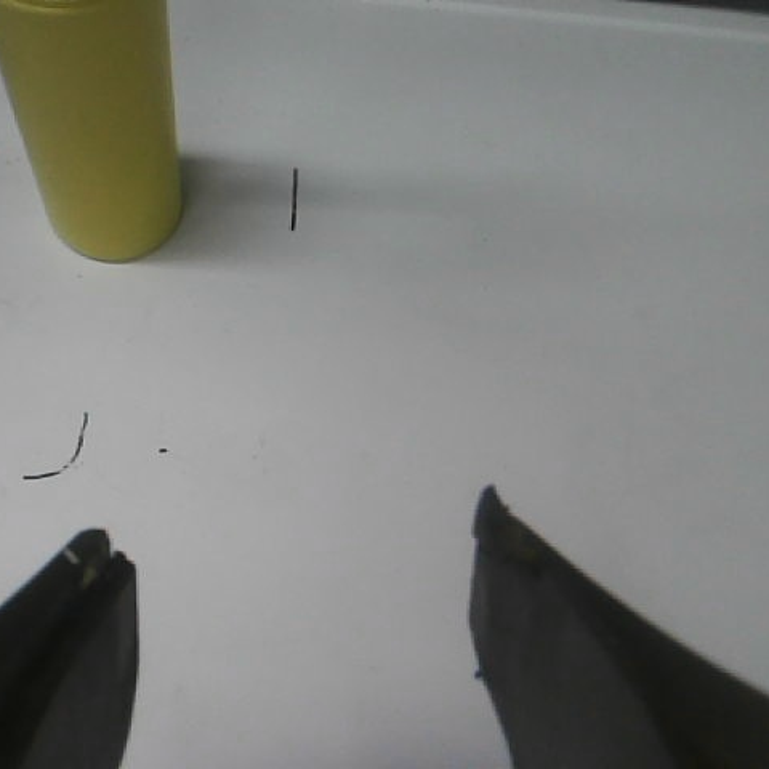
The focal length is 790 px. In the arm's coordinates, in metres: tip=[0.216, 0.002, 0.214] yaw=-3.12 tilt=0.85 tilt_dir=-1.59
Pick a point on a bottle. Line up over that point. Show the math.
Bottle: at (84, 63)
Spot straight below the gripper: (276, 708)
Offset right in the image ~ -0.066 m
Offset up in the image ~ 0.187 m
Image right, in the arm's axes = (cos(yaw), sin(yaw)) = (cos(-3.12), sin(-3.12)) = (-1.000, -0.022)
Image up, in the arm's axes = (-sin(yaw), cos(yaw)) = (0.022, -1.000)
Move = offset right * image right + offset up * image up = -0.066 * (-1.000, -0.022) + 0.187 * (0.022, -1.000) = (0.070, -0.186) m
Target = tip + move = (0.216, 0.002) + (0.070, -0.186) = (0.286, -0.184) m
Length of the move = sqrt(0.070**2 + (-0.186)**2) = 0.199 m
Lined up to begin with (within 0.02 m)? 0.199 >= 0.02, so no
